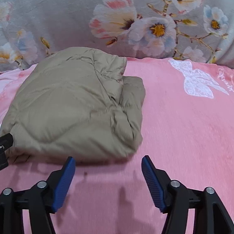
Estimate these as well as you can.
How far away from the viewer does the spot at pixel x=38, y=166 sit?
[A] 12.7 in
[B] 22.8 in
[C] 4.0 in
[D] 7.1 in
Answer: [D]
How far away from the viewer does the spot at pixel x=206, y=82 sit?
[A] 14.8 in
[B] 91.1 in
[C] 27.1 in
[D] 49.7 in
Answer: [A]
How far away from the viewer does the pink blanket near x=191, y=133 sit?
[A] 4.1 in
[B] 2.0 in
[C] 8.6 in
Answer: [C]
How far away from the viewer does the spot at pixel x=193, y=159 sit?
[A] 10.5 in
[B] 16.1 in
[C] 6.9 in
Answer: [C]
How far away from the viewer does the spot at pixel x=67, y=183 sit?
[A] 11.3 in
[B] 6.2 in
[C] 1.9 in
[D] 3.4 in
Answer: [D]
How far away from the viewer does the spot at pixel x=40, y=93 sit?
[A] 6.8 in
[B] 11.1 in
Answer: [A]
